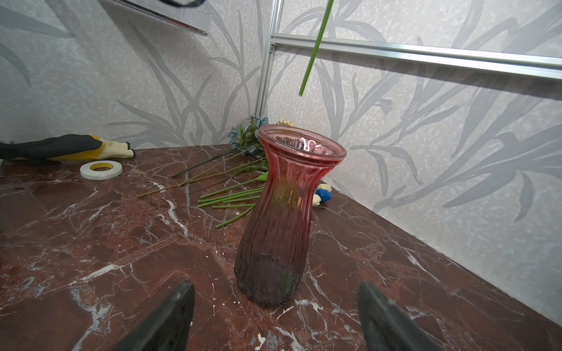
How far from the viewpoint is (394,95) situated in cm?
54.3

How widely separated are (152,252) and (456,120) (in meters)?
0.678

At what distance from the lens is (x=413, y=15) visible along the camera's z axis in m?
0.490

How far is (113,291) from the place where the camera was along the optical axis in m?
0.249

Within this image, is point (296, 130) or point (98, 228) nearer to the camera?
point (296, 130)

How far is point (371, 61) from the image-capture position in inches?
22.35

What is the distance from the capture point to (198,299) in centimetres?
26.4

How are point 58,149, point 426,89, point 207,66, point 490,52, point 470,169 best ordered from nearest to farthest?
point 490,52, point 58,149, point 470,169, point 426,89, point 207,66

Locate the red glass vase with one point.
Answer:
(289, 213)

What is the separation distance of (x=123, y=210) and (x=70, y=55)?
1.360ft

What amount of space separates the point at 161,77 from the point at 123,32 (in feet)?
0.414

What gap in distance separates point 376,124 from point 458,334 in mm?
468

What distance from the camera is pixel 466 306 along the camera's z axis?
13.99 inches

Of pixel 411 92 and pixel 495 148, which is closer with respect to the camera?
pixel 495 148

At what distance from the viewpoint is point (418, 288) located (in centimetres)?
36.8

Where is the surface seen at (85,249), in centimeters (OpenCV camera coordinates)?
(-27.7, 9.9, 28.9)

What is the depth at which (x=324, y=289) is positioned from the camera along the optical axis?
1.053 ft

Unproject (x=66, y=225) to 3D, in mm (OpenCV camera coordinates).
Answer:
(-331, 73, 315)
